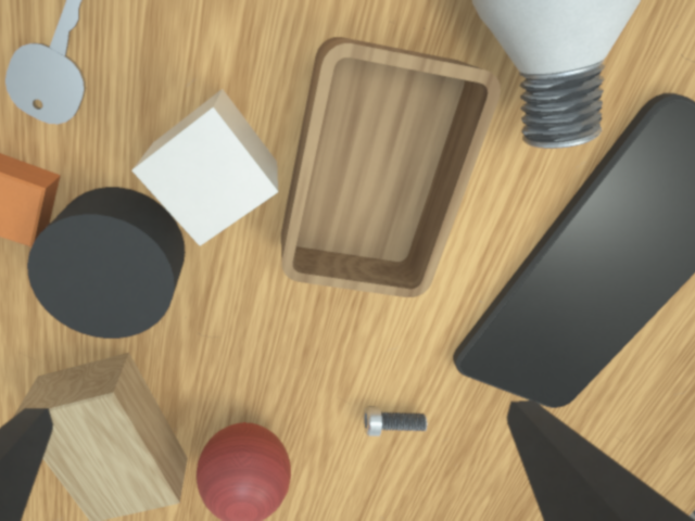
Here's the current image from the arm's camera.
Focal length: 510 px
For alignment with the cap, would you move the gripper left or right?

Left

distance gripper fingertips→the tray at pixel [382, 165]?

Around 139 millimetres

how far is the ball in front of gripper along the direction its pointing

Around 94 millimetres

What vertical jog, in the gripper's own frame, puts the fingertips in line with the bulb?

Up: 53 millimetres

